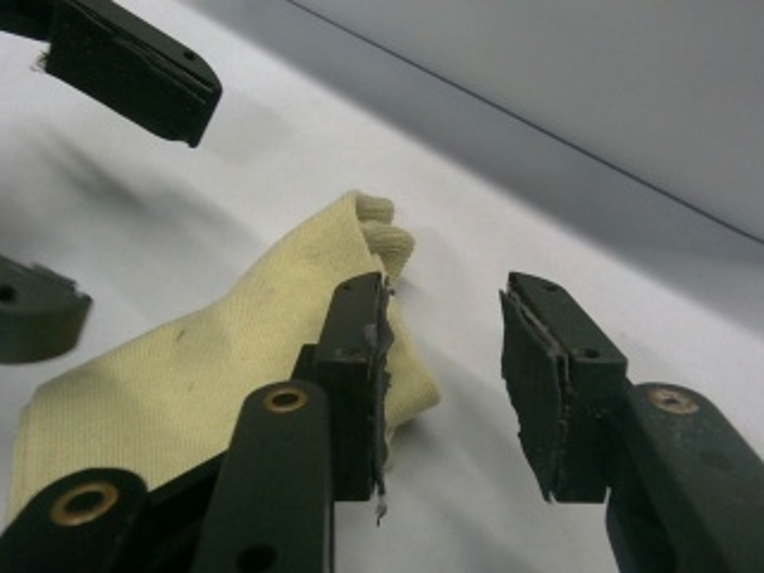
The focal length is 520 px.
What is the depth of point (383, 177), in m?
0.17
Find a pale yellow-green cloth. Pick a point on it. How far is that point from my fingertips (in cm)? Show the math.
Where the fingertips would meet: at (441, 316), depth ≈ 11.2 cm
Pale yellow-green cloth: at (134, 414), depth ≈ 9.4 cm
Ahead = object depth - fingertip depth = 9.4 - 11.2 = -1.8 cm
Right of the fingertips ≈ -5.7 cm
Down from the fingertips ≈ 1.7 cm
Distance = sqrt(ahead^2 + right^2 + down^2) = sqrt((-1.8)^2 + (-5.7)^2 + 1.7^2) = 6.2 cm
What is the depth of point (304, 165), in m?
0.18
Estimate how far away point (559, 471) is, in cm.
7.6
